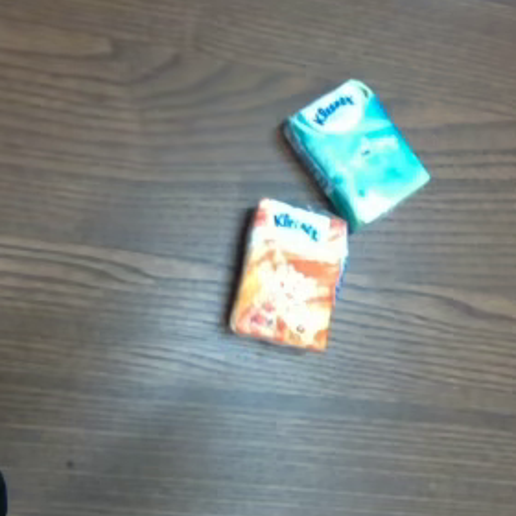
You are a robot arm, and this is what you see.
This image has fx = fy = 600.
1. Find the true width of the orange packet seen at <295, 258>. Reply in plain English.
5.2 cm wide.
